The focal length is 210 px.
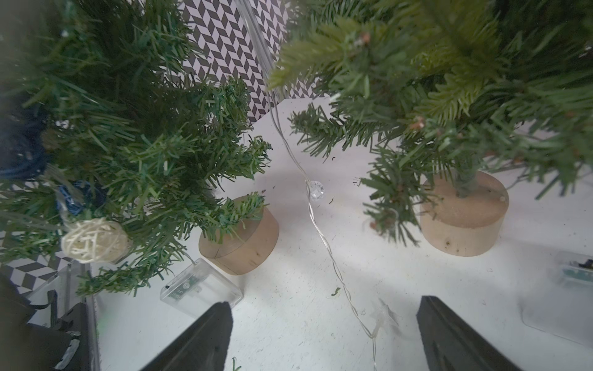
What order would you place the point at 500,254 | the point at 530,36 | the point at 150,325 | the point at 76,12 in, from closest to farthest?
the point at 530,36 → the point at 76,12 → the point at 500,254 → the point at 150,325

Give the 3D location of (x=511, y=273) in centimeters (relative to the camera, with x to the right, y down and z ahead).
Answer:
(19.9, 7.5, 19.7)

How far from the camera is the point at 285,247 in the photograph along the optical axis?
300 mm

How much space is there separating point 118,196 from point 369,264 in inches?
9.71

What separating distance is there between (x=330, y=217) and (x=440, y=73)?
0.768ft

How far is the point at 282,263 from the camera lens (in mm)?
283

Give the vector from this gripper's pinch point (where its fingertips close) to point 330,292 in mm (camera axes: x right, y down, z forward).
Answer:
(26, 60, 144)

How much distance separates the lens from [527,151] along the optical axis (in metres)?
0.079

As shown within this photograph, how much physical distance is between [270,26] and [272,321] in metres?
0.765

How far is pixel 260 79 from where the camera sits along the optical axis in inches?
30.29

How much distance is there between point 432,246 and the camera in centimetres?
23.8

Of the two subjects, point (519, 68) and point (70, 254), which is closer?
point (519, 68)

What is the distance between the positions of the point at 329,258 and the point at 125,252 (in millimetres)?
206

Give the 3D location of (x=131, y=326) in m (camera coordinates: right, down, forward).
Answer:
(-0.239, 0.176, 0.287)

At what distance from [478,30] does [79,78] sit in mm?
212

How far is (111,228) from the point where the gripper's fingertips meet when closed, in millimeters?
141

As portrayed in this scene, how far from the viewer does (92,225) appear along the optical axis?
0.132 metres

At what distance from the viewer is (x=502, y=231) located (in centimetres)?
22.6

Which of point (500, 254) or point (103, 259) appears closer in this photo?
point (103, 259)

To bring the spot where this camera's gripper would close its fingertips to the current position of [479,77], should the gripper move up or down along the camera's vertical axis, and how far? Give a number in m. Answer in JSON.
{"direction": "up", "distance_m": 0.097}

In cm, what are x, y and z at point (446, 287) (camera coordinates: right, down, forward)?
(14.3, 9.1, 20.7)

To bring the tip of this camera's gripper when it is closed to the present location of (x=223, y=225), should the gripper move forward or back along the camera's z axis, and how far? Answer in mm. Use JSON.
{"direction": "forward", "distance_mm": 110}

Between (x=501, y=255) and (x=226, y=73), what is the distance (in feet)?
2.535

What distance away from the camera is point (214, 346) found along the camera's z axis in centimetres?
8.1

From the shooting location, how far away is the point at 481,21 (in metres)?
0.083

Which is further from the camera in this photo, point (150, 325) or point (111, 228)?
point (150, 325)

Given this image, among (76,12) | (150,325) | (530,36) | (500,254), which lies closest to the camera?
(530,36)
